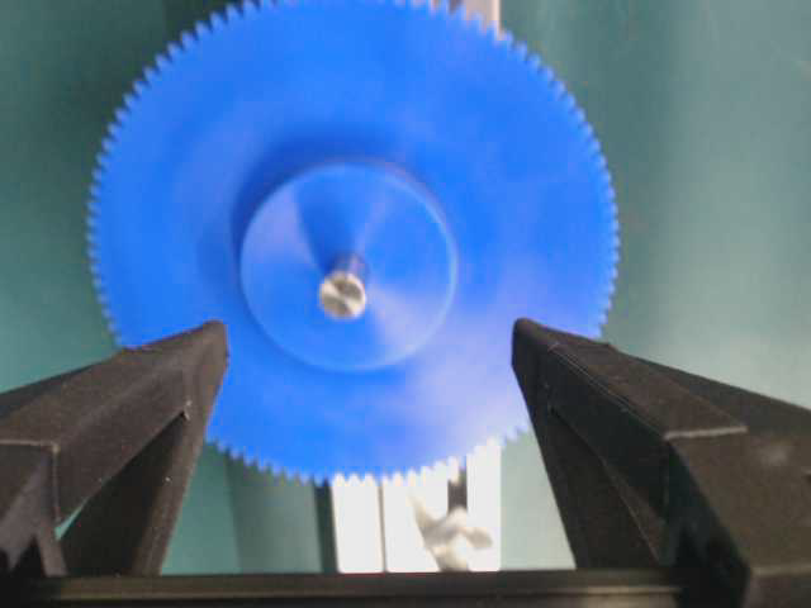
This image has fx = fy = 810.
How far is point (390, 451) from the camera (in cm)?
25.2
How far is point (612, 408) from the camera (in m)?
0.112
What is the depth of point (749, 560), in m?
0.081
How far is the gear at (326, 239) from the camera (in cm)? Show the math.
Physical span ≈ 14.8 cm
Edges: (90, 250), (616, 226)
Apparent span = √((616 - 90)² + (250 - 226)²) = 527 px
Depth = focal length · physical span / apparent span = 810 · 14.8 / 527 = 22.7 cm
